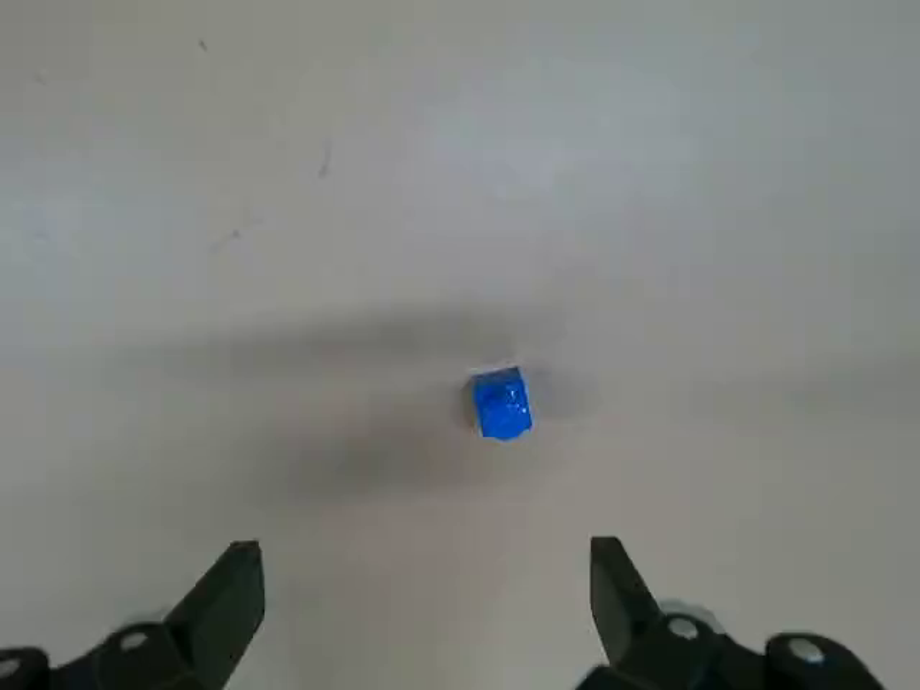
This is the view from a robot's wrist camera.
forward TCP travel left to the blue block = 7 inches
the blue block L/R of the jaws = Right
